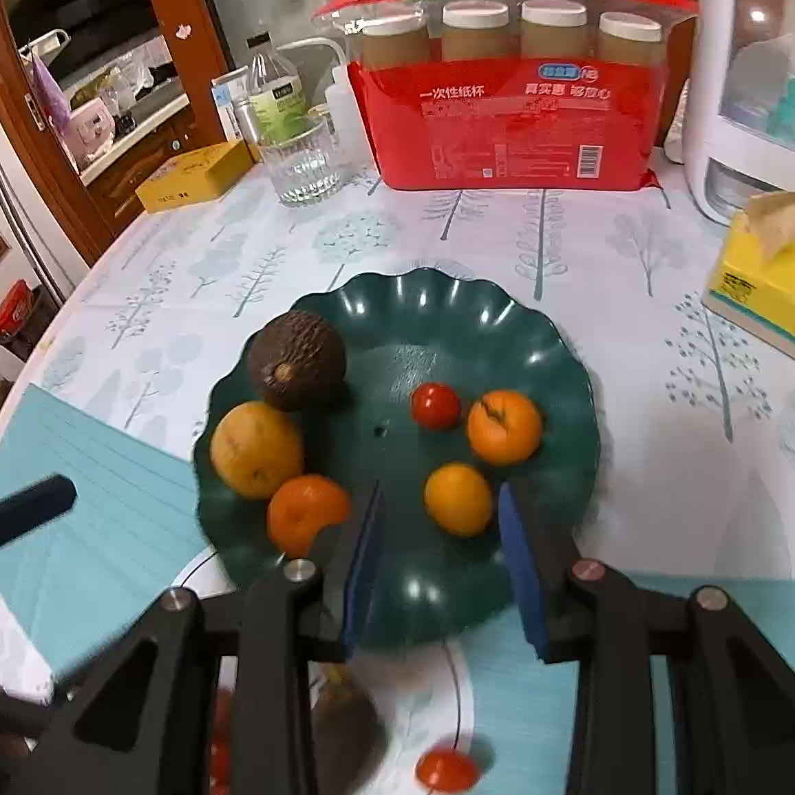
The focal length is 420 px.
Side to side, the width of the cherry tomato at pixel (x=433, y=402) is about 27 mm.
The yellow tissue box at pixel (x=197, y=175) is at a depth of 454 mm.
